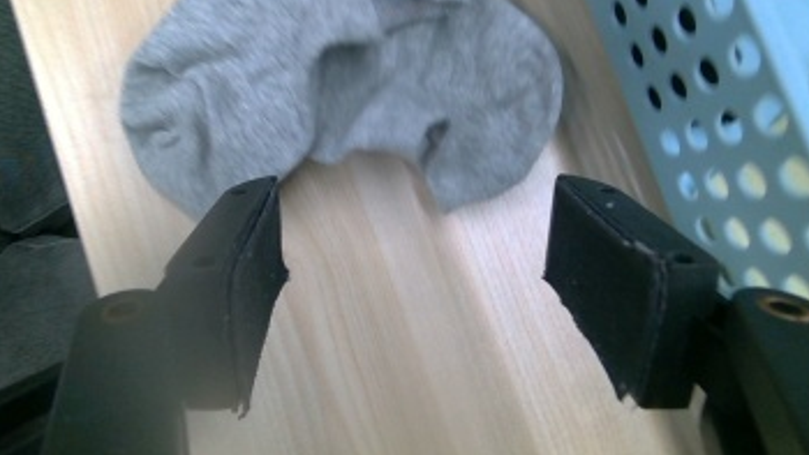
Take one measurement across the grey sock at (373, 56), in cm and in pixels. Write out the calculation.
True size ~ 15.5 cm
Edges: (128, 66), (553, 50)
Size in the image = sqrt((553 - 128)**2 + (66 - 50)**2) = 425 px
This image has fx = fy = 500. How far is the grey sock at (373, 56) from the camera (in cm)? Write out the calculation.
Depth = focal length * true size / size in the image = 500 * 15.5 / 425 = 18.2 cm
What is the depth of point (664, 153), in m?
0.17
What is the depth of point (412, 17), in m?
0.18
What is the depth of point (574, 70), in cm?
18.7
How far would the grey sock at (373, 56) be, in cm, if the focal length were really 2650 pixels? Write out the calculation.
Depth = focal length * true size / size in the image = 2650 * 15.5 / 425 = 96.6 cm
